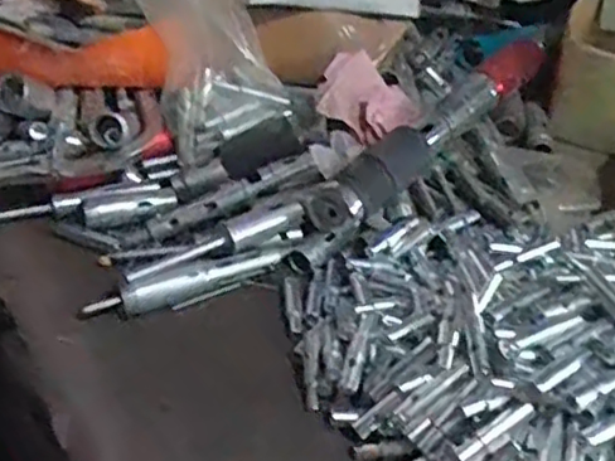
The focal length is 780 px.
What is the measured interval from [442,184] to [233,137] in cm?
17.1

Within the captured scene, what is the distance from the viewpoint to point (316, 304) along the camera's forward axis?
535 millimetres

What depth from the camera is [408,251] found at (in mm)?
552

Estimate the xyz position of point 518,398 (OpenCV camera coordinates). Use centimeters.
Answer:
(11.4, 9.1, 42.0)

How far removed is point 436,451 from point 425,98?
35.4 centimetres

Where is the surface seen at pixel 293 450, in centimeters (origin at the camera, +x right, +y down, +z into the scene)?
(-0.8, 12.8, 45.4)

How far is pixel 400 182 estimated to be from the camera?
0.595 m

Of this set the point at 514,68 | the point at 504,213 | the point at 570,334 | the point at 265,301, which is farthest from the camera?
the point at 514,68

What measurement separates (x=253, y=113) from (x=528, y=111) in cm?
26.1

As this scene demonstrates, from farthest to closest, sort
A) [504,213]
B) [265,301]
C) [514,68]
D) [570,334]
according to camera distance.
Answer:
1. [514,68]
2. [504,213]
3. [265,301]
4. [570,334]

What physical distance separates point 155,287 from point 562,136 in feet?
1.311

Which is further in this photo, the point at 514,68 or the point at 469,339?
the point at 514,68

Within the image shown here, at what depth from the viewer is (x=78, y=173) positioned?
0.563 meters

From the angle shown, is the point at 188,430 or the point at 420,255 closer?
the point at 188,430

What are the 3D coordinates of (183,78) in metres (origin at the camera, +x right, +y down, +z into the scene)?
(-0.095, -0.116, 0.602)

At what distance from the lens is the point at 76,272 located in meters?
0.586

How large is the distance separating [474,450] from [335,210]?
212 mm

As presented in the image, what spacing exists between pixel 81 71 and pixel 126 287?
0.175 metres

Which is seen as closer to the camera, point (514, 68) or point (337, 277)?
point (337, 277)

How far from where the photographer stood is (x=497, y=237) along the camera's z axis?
22.21 inches

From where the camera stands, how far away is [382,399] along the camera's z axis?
46.0 cm

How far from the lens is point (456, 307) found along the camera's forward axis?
46.7cm

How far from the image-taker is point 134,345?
48.8 centimetres
